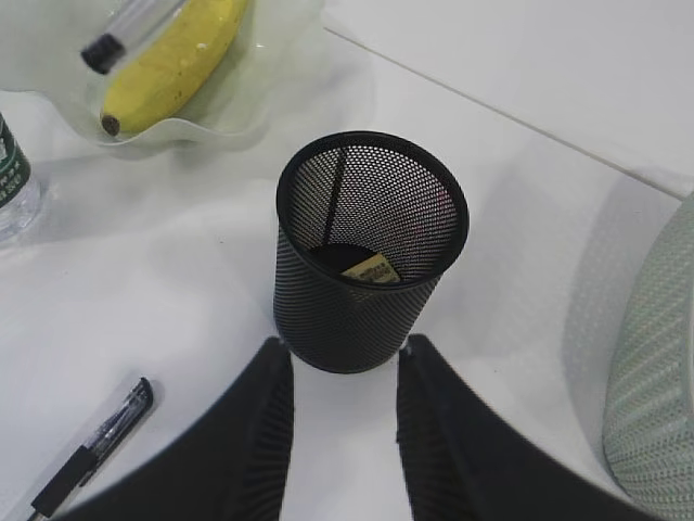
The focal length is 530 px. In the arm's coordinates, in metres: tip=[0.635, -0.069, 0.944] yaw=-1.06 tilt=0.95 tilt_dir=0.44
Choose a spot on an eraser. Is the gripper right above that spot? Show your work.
Eraser: at (369, 268)
Spot straight below the gripper: (304, 456)
Error right in the picture ~ 0.034 m
Error up in the picture ~ 0.100 m
Picture right, in the arm's axes = (cos(yaw), sin(yaw)) = (cos(-1.06), sin(-1.06)) = (0.489, -0.872)
Picture up, in the arm's axes = (-sin(yaw), cos(yaw)) = (0.872, 0.489)
Move = error right * picture right + error up * picture up = 0.034 * (0.489, -0.872) + 0.100 * (0.872, 0.489) = (0.104, 0.019) m
Target = tip + move = (0.635, -0.069) + (0.104, 0.019) = (0.739, -0.050) m
Length of the move = sqrt(0.104**2 + 0.019**2) = 0.106 m
Lined up (within 0.02 m)? 0.106 >= 0.02, so no
